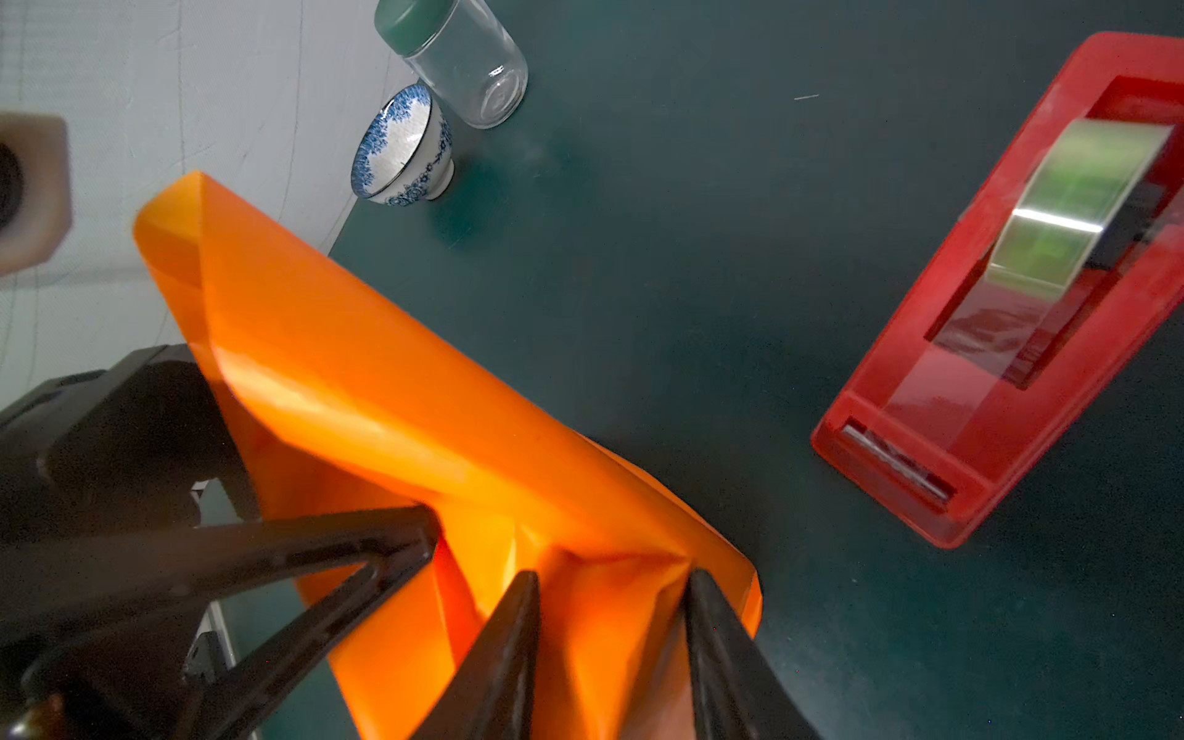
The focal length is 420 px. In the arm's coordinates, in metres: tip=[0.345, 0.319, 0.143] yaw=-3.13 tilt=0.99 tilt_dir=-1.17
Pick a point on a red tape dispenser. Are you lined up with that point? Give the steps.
Red tape dispenser: at (999, 358)
Going straight down, the gripper lands at: (605, 594)
Offset right in the image ≈ 0.100 m
Offset up in the image ≈ 0.056 m
Image right, in the arm's axes = (cos(yaw), sin(yaw)) = (cos(-3.13), sin(-3.13)) = (-1.000, -0.012)
Image up, in the arm's axes = (-sin(yaw), cos(yaw)) = (0.012, -1.000)
Move = offset right × image right + offset up × image up = 0.100 × (-1.000, -0.012) + 0.056 × (0.012, -1.000) = (-0.099, -0.057) m
Target = tip + move = (0.345, 0.319) + (-0.099, -0.057) = (0.246, 0.262) m
Distance to move = √((-0.099)² + (-0.057)²) = 0.114 m
Lined up (within 0.02 m)? 0.114 ≥ 0.02, so no
